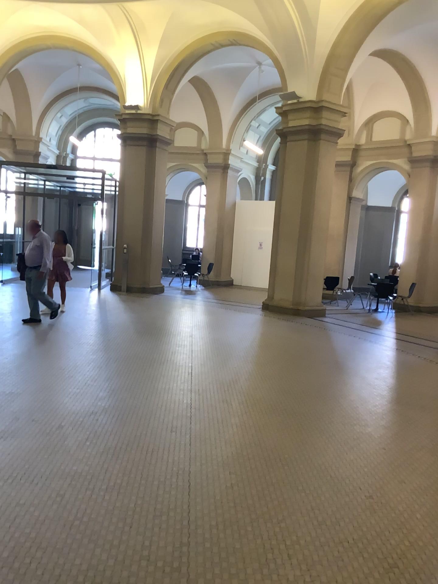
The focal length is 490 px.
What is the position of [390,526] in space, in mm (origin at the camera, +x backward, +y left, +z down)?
(-2807, -994, 1396)

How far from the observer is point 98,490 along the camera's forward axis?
9.76ft

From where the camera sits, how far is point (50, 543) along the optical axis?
96.7 inches

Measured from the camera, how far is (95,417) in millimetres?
4129

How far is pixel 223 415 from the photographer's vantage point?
4.36 meters

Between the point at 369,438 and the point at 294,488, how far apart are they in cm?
121

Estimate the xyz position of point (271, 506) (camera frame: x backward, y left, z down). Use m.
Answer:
(-2.92, -0.32, 1.33)

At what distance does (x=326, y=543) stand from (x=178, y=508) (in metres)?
0.85

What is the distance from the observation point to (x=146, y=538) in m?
2.54

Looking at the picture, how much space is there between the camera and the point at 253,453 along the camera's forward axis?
362cm

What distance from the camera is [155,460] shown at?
342 cm

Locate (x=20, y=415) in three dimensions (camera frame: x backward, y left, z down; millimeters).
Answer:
(-4055, 1651, 1083)

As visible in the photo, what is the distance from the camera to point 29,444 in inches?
139

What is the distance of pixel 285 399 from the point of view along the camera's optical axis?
4887mm
